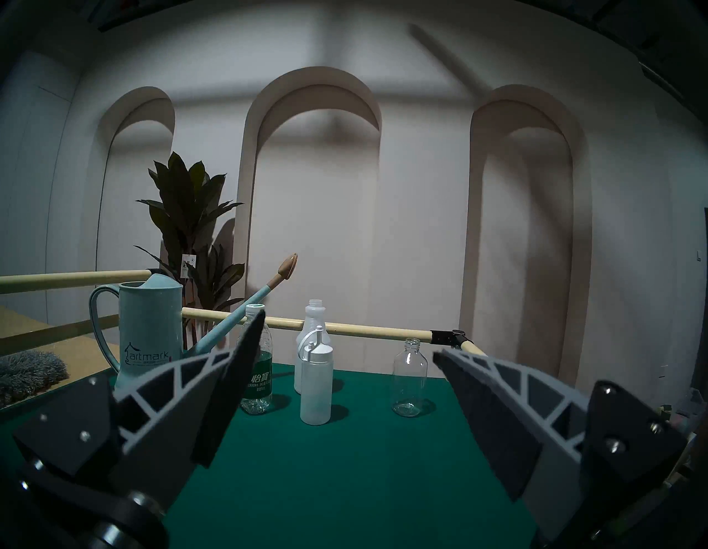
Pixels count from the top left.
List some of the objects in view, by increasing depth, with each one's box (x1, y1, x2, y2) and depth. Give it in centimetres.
- blue watering can: [89, 254, 297, 389]; 41.9 cm
- plastic water bottle: [298, 325, 333, 425]; 42.2 cm
- clear glass bottle: [241, 304, 273, 415]; 43.8 cm
- clear glass bottle: [391, 338, 428, 417]; 46.5 cm
- white plastic bottle: [294, 299, 331, 394]; 52.6 cm
- green potted plant: [136, 152, 244, 310]; 128.8 cm

